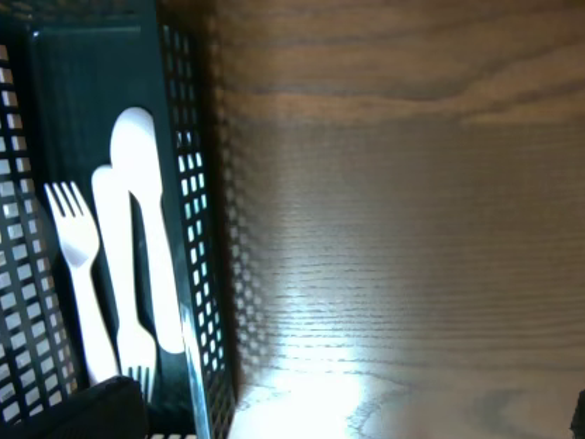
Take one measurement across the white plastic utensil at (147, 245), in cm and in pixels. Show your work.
Actual size ≈ 15.3 cm
Edge pixels: (128, 110), (162, 348)
Size in pixels = √((162 - 128)² + (348 - 110)²) = 240 px
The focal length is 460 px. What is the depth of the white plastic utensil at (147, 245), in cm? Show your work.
Depth = focal length · actual size / size in pixels = 460 · 15.3 / 240 = 29.3 cm
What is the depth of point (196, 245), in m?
0.245
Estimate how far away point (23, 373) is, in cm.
26.3
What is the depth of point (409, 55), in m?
0.264
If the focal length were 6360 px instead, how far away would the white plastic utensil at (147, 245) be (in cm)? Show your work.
Depth = focal length · actual size / size in pixels = 6360 · 15.3 / 240 = 405.4 cm
